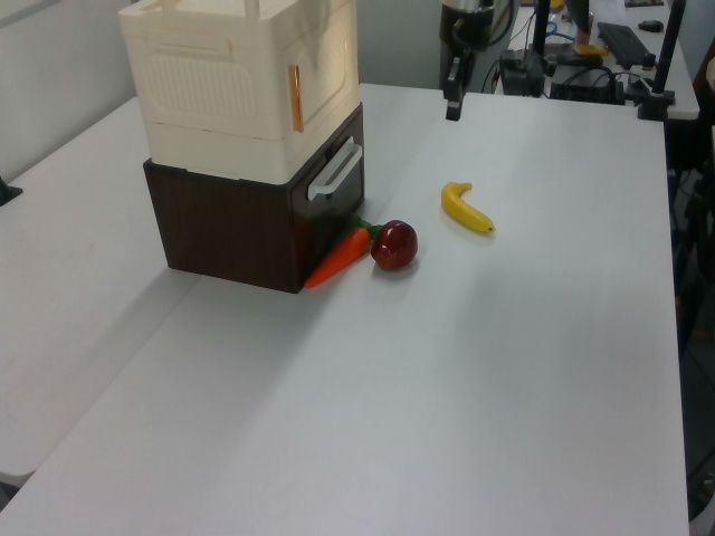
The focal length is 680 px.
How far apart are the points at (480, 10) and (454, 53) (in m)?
0.07
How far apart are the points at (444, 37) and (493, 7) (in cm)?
8.2
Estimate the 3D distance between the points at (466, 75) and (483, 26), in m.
0.08
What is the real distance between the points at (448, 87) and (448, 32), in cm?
7.7
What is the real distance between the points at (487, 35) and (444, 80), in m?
0.09
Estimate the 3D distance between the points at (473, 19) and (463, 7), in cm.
2.6
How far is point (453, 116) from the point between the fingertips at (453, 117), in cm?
1.7
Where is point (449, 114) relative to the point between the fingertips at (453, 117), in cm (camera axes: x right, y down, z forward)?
-0.8, -0.2, -1.7
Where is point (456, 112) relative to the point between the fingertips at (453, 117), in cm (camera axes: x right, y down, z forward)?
0.2, -0.4, -2.4
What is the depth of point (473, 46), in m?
0.99
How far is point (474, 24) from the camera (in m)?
0.97
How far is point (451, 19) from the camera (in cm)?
97.4
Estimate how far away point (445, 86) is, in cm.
101.5
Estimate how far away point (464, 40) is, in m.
0.98
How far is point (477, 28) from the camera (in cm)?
97.3
